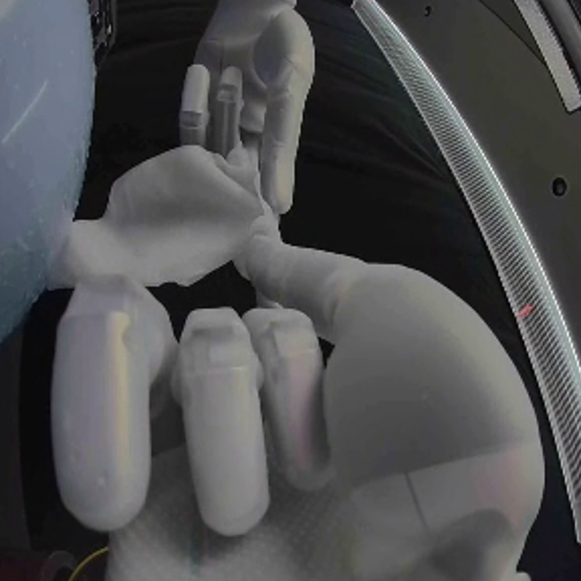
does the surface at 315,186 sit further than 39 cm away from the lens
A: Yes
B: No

A: Yes

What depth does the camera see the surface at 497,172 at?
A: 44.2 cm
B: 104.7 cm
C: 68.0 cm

B: 104.7 cm

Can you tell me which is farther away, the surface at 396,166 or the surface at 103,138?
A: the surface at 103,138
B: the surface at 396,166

B: the surface at 396,166

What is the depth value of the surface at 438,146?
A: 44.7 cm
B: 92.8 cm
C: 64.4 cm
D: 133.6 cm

D: 133.6 cm

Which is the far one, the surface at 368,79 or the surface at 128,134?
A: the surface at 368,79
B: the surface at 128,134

A: the surface at 368,79

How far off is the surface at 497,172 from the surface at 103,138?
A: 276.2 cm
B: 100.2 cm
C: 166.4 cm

C: 166.4 cm

